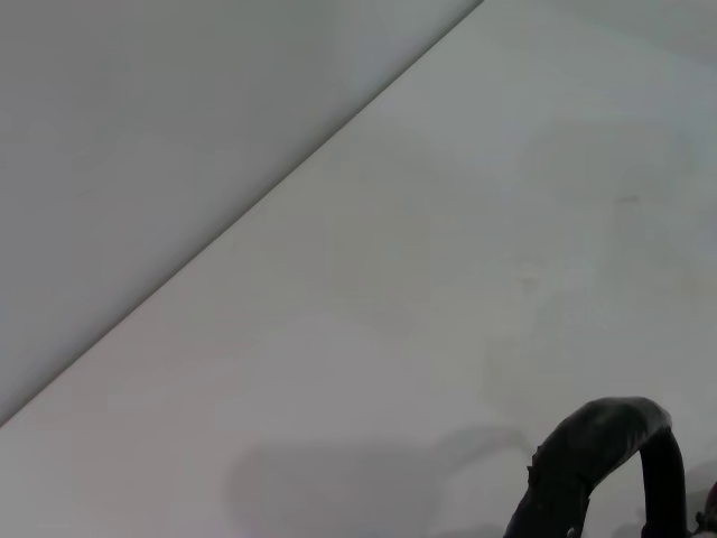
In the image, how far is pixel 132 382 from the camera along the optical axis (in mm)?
412

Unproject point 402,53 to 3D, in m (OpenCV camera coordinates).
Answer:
(0.040, -0.168, 0.527)

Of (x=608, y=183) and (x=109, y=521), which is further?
(x=608, y=183)

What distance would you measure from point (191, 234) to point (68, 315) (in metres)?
0.091

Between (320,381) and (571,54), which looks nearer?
(320,381)

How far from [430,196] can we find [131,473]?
25.2 cm

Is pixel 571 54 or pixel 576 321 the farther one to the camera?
pixel 571 54

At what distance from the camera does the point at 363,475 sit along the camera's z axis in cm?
36.4

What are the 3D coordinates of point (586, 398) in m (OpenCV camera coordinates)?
(0.127, 0.068, 0.371)

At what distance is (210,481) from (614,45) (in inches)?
16.56

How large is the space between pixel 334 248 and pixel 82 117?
6.79 inches

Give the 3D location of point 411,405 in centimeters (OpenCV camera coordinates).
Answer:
(3.4, 7.5, 38.2)

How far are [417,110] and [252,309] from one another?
7.78 inches

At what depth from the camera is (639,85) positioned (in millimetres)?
492

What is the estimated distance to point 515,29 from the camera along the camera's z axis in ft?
1.780

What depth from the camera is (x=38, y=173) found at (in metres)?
0.344

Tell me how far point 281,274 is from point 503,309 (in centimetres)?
14.2

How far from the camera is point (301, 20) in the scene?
424 millimetres

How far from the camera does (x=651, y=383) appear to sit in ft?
1.218

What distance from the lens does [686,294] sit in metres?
0.398

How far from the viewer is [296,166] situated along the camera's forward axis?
1.646 feet
